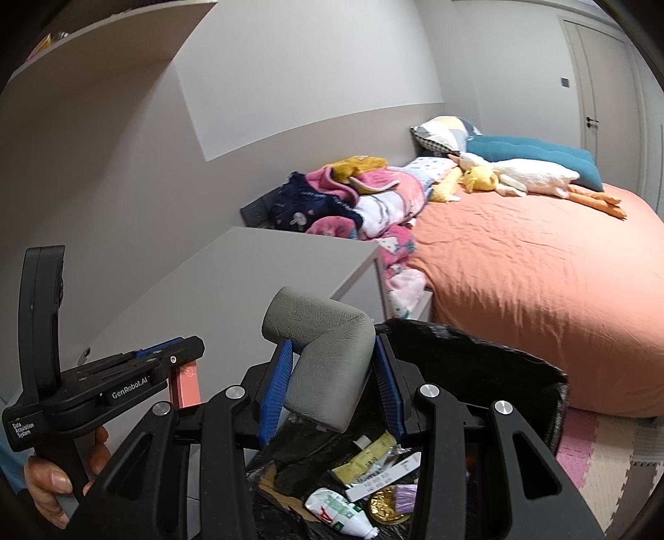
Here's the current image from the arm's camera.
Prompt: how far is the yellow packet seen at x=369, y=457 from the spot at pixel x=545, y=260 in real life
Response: 81.3 centimeters

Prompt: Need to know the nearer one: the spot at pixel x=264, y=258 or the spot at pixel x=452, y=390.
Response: the spot at pixel x=452, y=390

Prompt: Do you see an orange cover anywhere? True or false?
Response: true

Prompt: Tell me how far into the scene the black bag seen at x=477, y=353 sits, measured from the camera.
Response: 31.1 centimeters

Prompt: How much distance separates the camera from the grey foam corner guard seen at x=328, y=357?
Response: 10.9 centimeters

